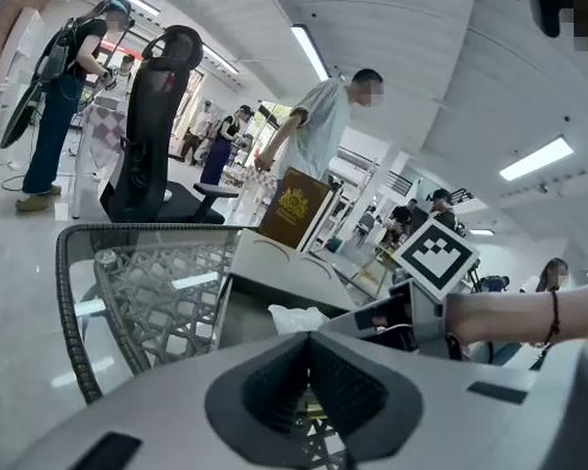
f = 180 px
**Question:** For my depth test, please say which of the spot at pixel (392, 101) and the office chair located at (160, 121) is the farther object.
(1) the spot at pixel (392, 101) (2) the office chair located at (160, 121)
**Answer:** 1

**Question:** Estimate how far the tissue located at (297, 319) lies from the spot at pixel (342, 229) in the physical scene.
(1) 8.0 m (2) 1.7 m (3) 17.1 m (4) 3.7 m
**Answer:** 4

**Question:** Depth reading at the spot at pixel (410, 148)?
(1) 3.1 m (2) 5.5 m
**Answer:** 1

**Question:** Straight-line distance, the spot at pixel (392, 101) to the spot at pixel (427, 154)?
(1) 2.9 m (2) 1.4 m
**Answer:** 2

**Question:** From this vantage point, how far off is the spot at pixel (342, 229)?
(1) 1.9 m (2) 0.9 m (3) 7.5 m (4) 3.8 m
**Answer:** 4

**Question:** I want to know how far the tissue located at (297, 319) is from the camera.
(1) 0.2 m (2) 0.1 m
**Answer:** 1

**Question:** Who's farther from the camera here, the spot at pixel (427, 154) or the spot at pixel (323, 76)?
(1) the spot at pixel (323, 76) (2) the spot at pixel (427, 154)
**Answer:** 2

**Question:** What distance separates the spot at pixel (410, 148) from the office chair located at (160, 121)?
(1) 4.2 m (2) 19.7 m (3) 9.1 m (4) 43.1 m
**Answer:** 1

